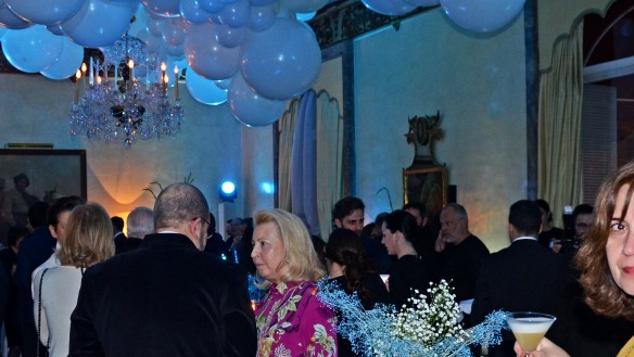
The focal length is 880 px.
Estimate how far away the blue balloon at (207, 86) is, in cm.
702.0
